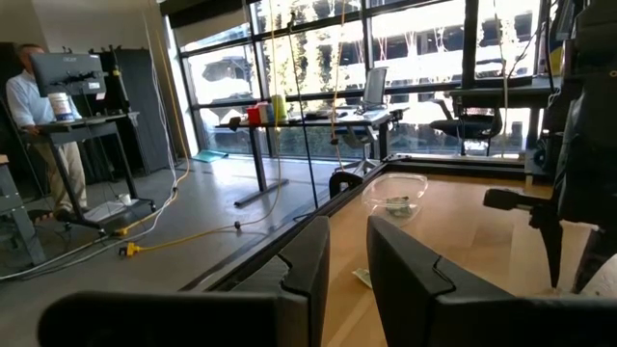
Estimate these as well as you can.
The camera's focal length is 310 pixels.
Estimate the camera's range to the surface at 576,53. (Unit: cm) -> Depth: 32.1 centimeters.
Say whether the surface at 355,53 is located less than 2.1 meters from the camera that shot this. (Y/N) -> N
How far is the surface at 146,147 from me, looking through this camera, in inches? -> 147.8 inches.
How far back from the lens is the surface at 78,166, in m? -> It's 2.673 meters away.
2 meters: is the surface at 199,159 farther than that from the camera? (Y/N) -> Y
